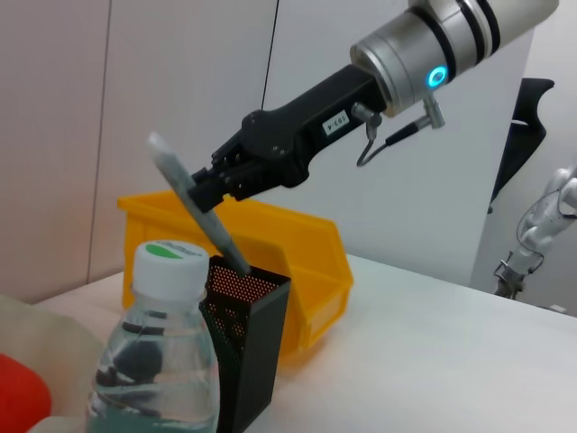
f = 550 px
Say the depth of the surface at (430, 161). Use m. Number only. 0.876
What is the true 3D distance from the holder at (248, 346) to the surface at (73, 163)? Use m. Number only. 0.304
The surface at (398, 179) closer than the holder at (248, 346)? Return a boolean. false
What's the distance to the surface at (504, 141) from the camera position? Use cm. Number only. 83.7
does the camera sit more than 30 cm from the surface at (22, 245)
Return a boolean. true
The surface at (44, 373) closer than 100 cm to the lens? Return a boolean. true
